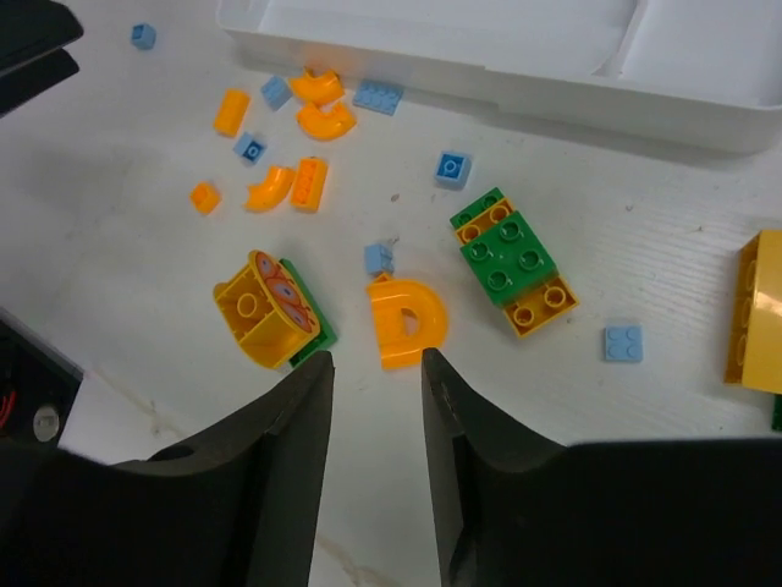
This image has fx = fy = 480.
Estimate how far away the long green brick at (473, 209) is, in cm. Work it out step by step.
Real size ~ 3.2 cm
Opposite edges: (452, 224), (502, 190)
Apparent size = sqrt((502 - 452)**2 + (224 - 190)**2) = 60 px
Distance = focal length * real size / apparent size = 480 * 3.2 / 60 = 25.6 cm
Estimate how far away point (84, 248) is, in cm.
40.3
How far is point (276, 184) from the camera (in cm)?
32.3
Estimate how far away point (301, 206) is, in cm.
30.8
